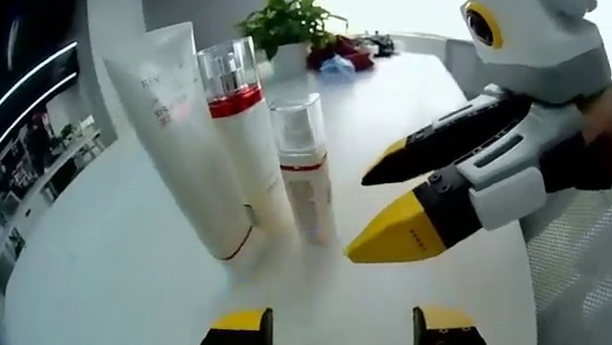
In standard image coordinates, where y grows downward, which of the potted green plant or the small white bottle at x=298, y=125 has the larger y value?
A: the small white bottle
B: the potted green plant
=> A: the small white bottle
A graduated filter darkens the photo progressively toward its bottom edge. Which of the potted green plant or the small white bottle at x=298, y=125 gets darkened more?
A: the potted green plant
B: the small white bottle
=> B: the small white bottle
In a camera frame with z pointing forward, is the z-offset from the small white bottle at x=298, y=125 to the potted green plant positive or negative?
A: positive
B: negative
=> A: positive
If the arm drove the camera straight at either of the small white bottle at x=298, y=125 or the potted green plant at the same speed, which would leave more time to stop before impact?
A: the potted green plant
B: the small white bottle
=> A: the potted green plant
